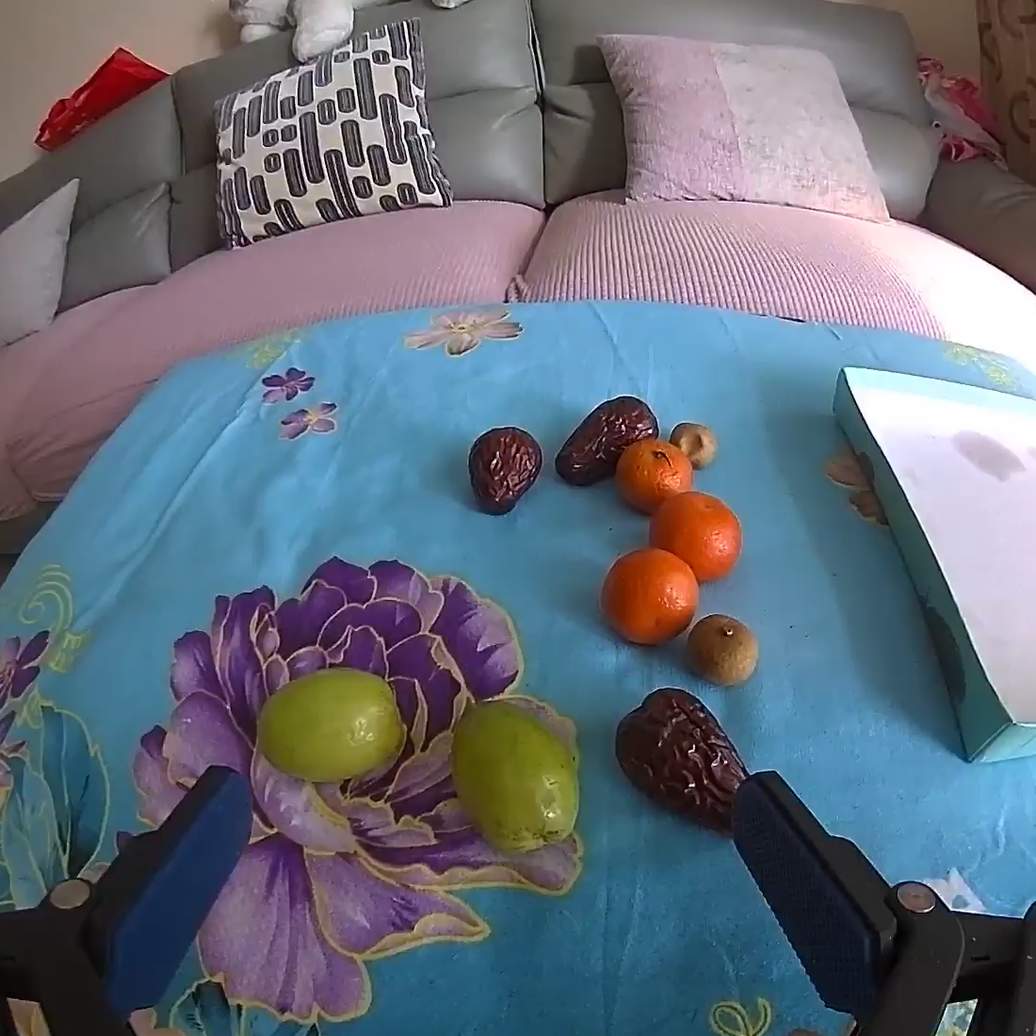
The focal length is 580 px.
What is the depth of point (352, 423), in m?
0.339
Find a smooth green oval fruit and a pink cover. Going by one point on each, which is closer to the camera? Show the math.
Smooth green oval fruit: pixel (333, 721), depth ≈ 18.2 cm
Pink cover: pixel (788, 263), depth ≈ 44.4 cm
Comparison: 18.2 < 44.4
Answer: smooth green oval fruit
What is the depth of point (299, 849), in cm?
18.0
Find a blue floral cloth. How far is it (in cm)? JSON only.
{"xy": [385, 985], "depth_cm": 14.6}
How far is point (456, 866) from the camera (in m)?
0.172
